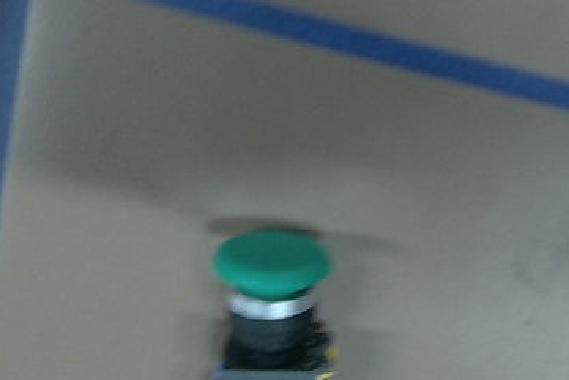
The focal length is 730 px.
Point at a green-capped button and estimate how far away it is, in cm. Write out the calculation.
Location: (270, 265)
Opposite edges: (215, 265), (330, 265)
Apparent size = 330 − 215 = 115 px
True size ≈ 3.6 cm
Distance from the camera = focal length × true size ÷ apparent size = 730 × 3.6 ÷ 115 = 22.9 cm
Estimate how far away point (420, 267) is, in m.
0.27
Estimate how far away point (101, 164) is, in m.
0.25
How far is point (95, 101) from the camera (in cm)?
24.3
